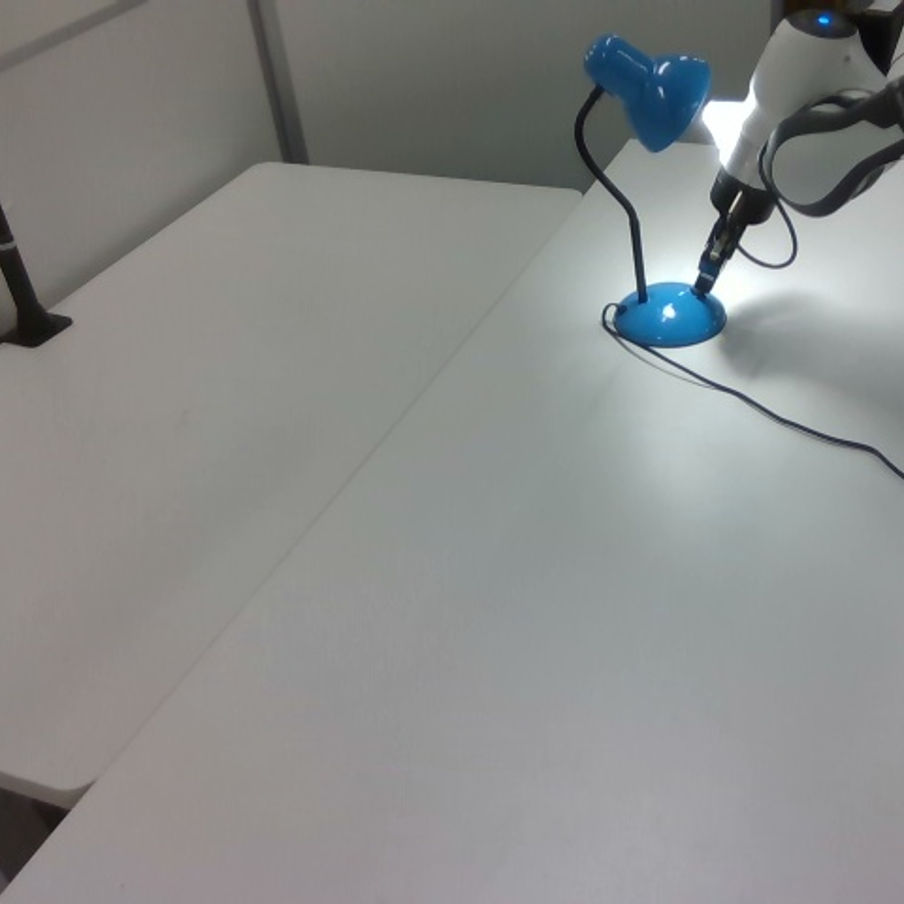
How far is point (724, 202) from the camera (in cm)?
128.0
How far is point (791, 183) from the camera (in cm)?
110.1
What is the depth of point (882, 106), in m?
1.031
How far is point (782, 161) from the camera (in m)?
1.098
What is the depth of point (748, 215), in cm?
127.9
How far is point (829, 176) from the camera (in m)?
1.080
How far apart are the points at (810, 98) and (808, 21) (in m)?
0.073
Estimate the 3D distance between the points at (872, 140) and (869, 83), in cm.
11.8
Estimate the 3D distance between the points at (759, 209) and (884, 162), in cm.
23.3
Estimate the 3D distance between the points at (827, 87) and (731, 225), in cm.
19.4
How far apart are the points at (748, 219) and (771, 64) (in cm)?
18.3
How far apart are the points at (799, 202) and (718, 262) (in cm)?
20.2
